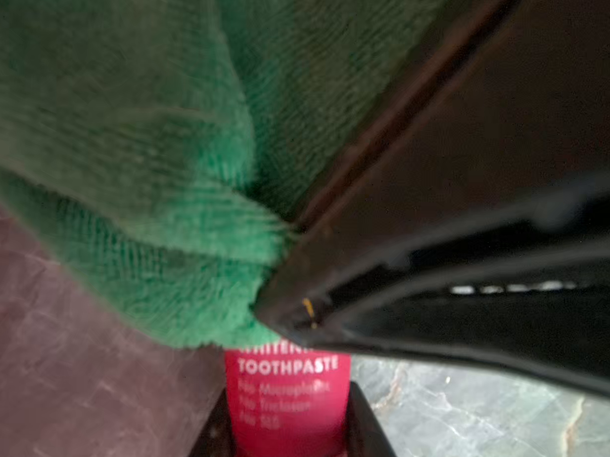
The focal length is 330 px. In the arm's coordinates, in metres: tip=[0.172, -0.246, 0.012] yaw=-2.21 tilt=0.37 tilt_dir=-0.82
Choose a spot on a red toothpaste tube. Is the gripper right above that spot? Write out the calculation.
Red toothpaste tube: pixel (284, 380)
Spot straight below the gripper: (291, 399)
Offset right in the picture ~ -0.003 m
Offset up in the picture ~ 0.019 m
Picture right, in the arm's axes = (cos(yaw), sin(yaw)) = (cos(-2.21), sin(-2.21)) = (-0.597, -0.803)
Picture up, in the arm's axes = (-sin(yaw), cos(yaw)) = (0.803, -0.597)
Move = offset right * picture right + offset up * picture up = -0.003 * (-0.597, -0.803) + 0.019 * (0.803, -0.597) = (0.017, -0.009) m
New position = tip + move = (0.172, -0.246) + (0.017, -0.009) = (0.189, -0.255) m
Length of the move = sqrt(0.017**2 + (-0.009)**2) = 0.019 m
Lined up (within 0.02 m)? 0.019 < 0.02, so yes
